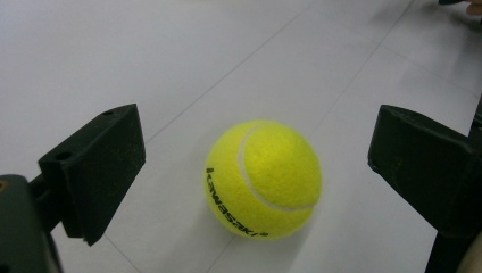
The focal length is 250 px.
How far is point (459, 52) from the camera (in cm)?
27.6
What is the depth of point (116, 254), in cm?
13.8
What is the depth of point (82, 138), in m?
0.068
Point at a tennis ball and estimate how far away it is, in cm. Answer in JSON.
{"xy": [263, 173], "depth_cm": 11.2}
